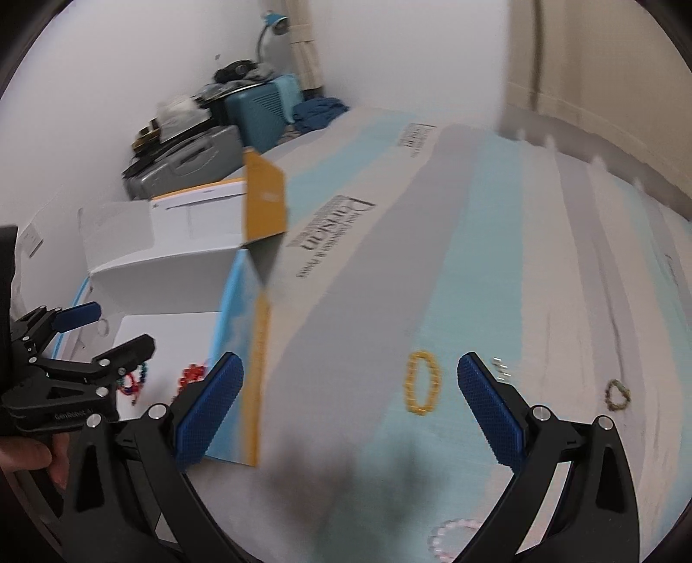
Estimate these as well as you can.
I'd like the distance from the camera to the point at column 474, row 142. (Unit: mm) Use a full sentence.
Relative to the camera, the point at column 474, row 142 sits at a depth of 777 mm.
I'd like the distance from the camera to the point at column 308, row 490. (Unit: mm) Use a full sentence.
Relative to the camera, the point at column 308, row 490 sits at a depth of 213 mm.
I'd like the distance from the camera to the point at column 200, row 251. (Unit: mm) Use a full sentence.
Relative to the camera, the point at column 200, row 251 sits at a depth of 293 mm.
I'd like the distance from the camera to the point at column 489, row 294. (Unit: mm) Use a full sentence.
Relative to the camera, the point at column 489, row 294 sits at a depth of 372 mm.
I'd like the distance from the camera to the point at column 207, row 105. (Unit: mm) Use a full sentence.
Relative to the camera, the point at column 207, row 105 sits at a depth of 733 mm.
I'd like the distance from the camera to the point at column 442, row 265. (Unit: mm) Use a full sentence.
Relative to the camera, the point at column 442, row 265 sits at a depth of 422 mm.
